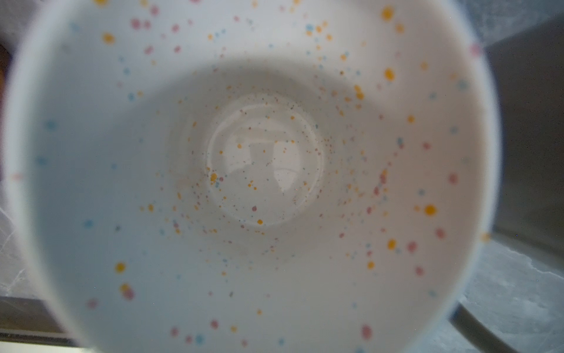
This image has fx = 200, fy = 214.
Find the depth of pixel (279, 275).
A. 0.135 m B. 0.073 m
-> B. 0.073 m
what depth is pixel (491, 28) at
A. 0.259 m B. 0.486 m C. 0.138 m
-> C. 0.138 m
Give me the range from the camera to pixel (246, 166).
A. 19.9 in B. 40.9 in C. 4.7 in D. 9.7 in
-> C. 4.7 in
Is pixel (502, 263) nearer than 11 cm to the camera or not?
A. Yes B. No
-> B. No
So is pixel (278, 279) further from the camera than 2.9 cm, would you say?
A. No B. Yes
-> B. Yes
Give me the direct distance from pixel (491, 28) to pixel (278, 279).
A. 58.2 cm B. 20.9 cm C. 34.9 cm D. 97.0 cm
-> B. 20.9 cm
